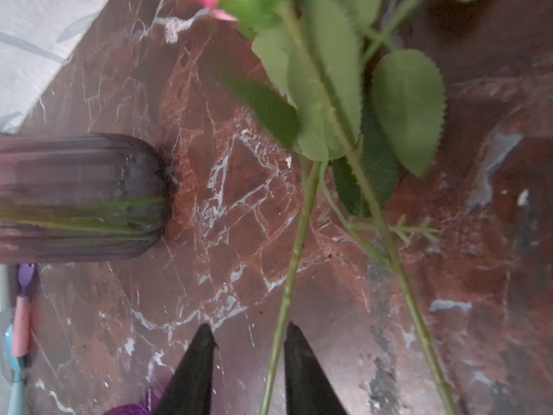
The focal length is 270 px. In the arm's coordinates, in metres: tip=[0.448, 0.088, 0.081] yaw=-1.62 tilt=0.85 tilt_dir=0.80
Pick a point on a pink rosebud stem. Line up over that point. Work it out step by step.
Pink rosebud stem: at (291, 273)
Going straight down, the gripper lands at: (331, 286)
Error right in the picture ≈ -0.025 m
Error up in the picture ≈ 0.003 m
Picture right, in the arm's axes = (cos(yaw), sin(yaw)) = (cos(-1.62), sin(-1.62)) = (-0.049, -0.999)
Picture up, in the arm's axes = (-sin(yaw), cos(yaw)) = (0.999, -0.049)
Move = error right × picture right + error up × picture up = -0.025 × (-0.049, -0.999) + 0.003 × (0.999, -0.049) = (0.004, 0.025) m
Goal = tip + move = (0.448, 0.088) + (0.004, 0.025) = (0.452, 0.113) m
Distance to move = √(0.004² + 0.025²) = 0.025 m
Already lined up (within 0.02 m)? 0.025 ≥ 0.02, so no
